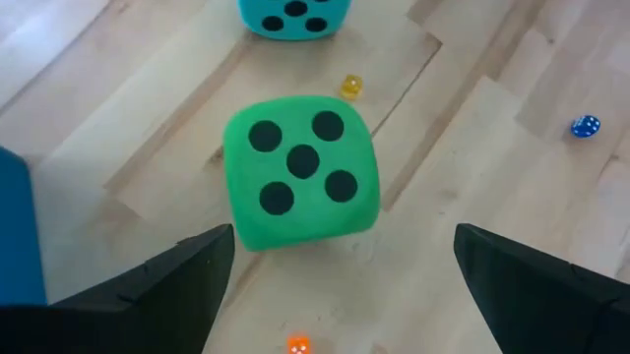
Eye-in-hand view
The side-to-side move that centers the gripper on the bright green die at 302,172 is 1.8 cm left.
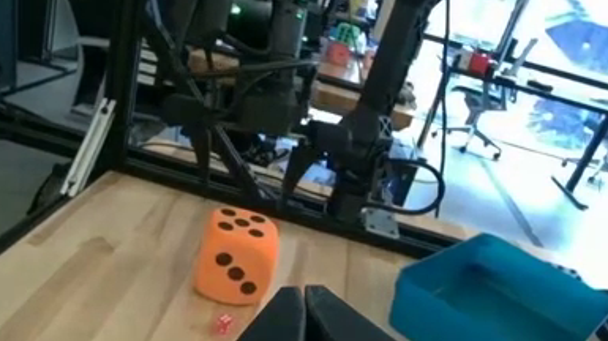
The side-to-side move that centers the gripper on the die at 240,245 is 3.4 cm left.
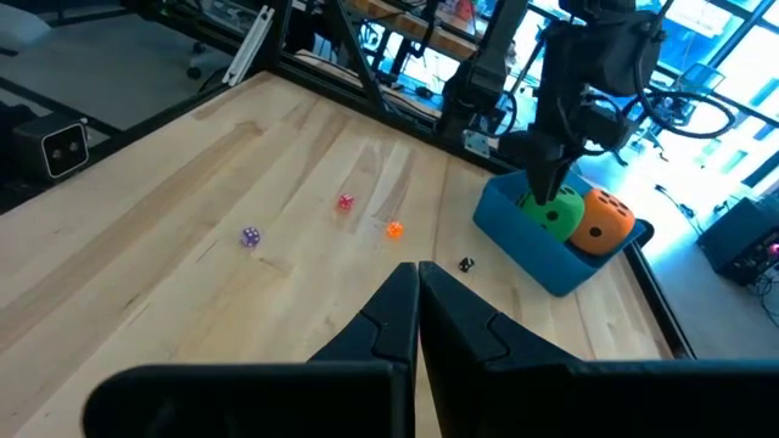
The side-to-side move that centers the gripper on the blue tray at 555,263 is 20.3 cm right.
